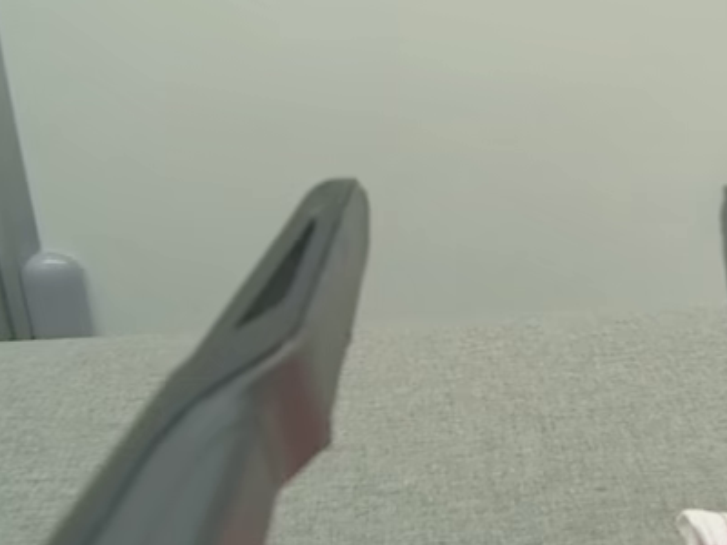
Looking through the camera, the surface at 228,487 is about 0.077 m away.
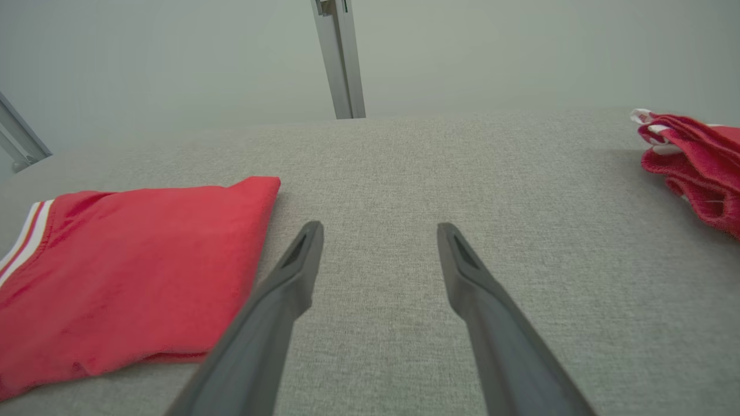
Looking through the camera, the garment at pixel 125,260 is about 0.186 m away.
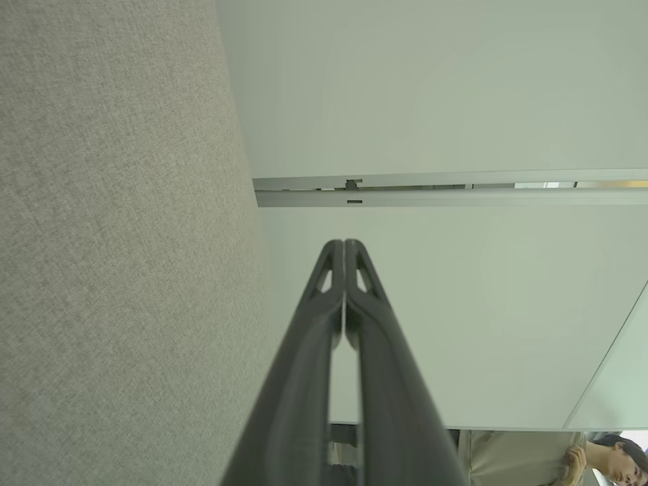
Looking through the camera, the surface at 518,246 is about 0.775 m away.
